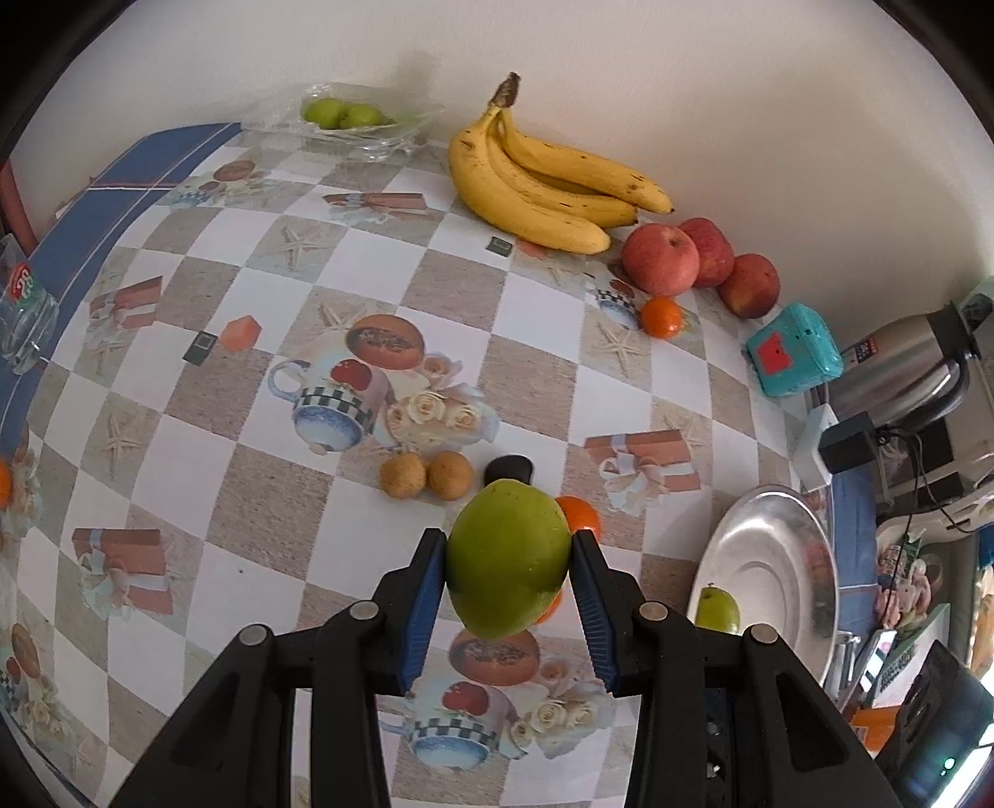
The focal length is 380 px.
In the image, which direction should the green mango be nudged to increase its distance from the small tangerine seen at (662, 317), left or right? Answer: left
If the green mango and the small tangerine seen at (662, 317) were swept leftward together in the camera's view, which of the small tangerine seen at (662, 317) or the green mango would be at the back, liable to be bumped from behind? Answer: the small tangerine
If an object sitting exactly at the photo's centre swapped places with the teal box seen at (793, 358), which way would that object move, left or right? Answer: right
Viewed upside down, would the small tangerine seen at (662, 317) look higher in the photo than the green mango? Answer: no
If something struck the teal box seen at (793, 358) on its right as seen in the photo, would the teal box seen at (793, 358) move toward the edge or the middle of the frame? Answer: the middle
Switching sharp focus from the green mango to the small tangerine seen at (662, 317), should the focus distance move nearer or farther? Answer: farther
